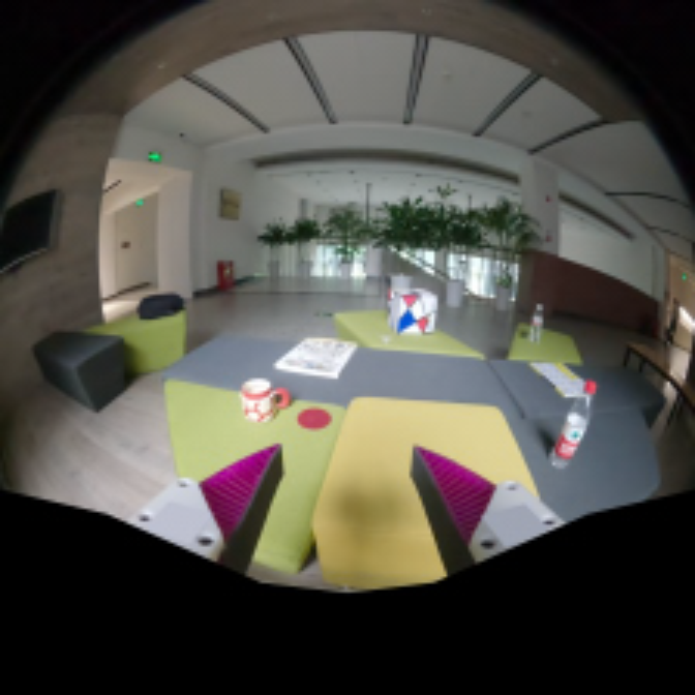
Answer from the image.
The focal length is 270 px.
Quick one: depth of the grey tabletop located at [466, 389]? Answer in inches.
34.9 in
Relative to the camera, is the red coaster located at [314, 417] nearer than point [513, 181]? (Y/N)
Y
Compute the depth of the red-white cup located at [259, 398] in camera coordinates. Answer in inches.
25.7 in
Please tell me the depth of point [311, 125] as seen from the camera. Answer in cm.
331.9 cm
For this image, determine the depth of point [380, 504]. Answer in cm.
41.6 cm
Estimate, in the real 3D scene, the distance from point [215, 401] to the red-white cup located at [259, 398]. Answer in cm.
21.8 cm
